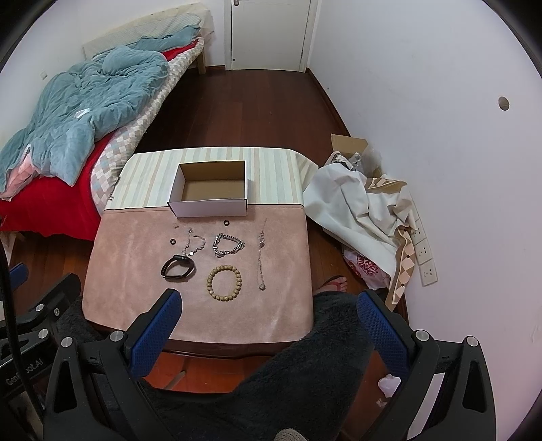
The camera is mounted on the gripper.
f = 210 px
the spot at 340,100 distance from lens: 132.3 cm
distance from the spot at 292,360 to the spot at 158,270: 34.1 cm
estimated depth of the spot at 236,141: 125.3 cm
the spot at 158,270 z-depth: 42.3 cm
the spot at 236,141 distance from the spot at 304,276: 109.0 cm
